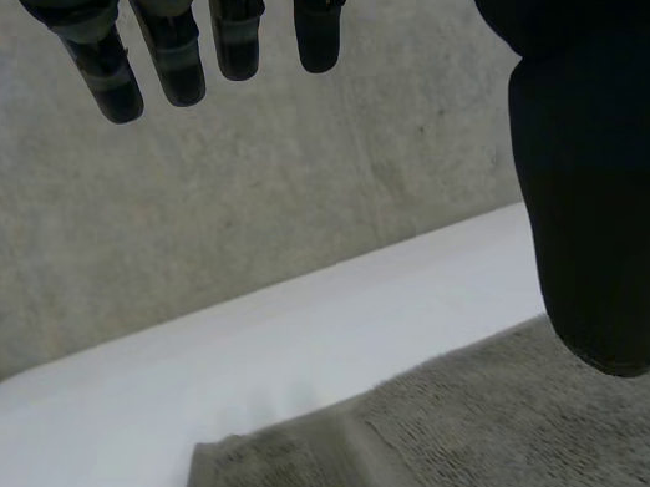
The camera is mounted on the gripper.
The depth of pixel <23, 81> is 60.2 cm.
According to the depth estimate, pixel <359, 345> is 40.3 cm from the camera.
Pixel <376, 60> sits 69.4 cm from the camera.
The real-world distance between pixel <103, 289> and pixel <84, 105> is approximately 23.6 cm.
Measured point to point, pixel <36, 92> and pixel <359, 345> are 50.8 cm apart.
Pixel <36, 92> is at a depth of 60.7 cm.
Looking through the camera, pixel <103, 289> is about 65.2 cm away.
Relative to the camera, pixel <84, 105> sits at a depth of 61.9 cm.
